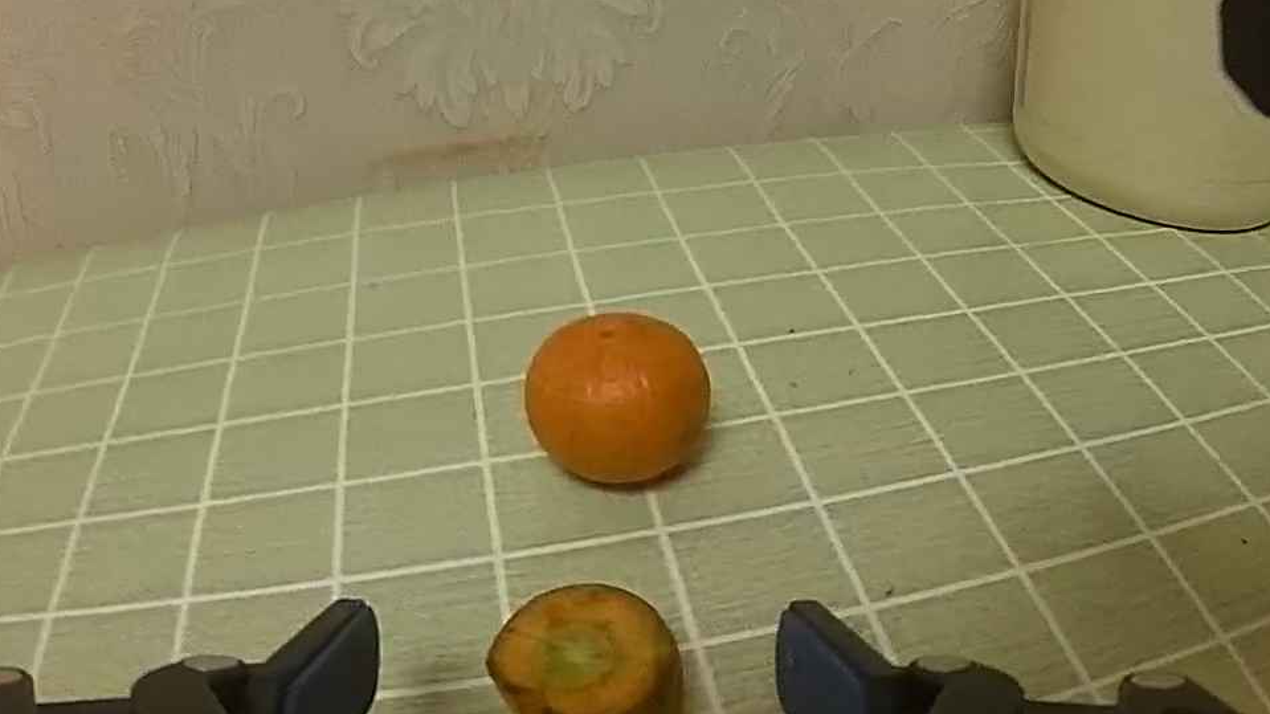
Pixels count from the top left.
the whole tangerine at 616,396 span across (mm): 43
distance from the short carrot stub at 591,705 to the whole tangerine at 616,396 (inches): 3.2
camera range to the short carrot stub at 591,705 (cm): 16.0
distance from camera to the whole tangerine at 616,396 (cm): 22.1
